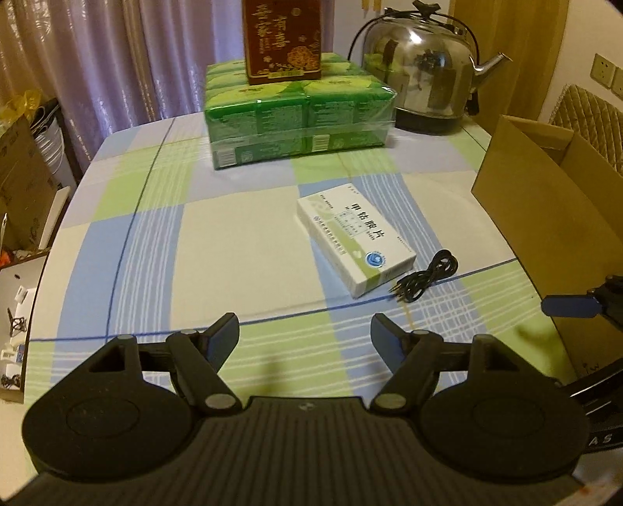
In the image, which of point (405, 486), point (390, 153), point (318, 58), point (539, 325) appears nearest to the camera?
point (405, 486)

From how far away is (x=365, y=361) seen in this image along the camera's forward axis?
0.227 m

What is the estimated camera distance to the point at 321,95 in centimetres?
34.4

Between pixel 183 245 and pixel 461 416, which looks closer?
pixel 461 416

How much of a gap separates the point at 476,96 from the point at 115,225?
687 millimetres

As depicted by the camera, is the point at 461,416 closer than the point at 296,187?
Yes

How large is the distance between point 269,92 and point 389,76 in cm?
22.8

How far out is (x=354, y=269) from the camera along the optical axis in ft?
0.843

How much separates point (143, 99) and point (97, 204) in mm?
1047

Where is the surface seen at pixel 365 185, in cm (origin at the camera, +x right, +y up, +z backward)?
(7.7, 8.3, -37.0)

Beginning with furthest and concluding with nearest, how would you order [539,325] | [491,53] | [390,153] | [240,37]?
[240,37]
[491,53]
[390,153]
[539,325]

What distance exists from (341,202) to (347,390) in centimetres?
19.1

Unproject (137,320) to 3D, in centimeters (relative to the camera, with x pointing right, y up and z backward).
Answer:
(-16.5, -7.0, -24.3)

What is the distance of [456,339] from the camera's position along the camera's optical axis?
0.235 metres

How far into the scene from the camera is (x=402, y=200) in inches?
13.99

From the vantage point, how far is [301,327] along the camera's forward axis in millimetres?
248

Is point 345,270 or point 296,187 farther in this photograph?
point 296,187

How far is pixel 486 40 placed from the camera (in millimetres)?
477

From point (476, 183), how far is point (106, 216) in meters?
0.517

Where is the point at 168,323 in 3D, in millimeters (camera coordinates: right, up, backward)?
(-129, -70, -244)

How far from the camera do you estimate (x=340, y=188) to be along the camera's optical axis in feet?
1.070

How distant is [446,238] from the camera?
0.315 meters

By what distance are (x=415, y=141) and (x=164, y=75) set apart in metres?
1.191
